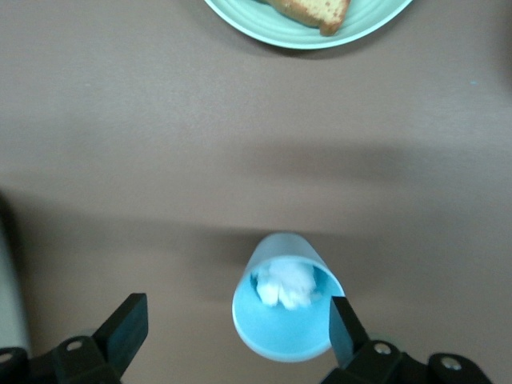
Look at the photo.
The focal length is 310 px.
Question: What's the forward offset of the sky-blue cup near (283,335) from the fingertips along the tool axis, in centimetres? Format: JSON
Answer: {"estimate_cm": 6.7}

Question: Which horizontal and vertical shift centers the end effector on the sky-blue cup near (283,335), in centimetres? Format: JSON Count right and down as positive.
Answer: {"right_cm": 2.9, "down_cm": 5.1}

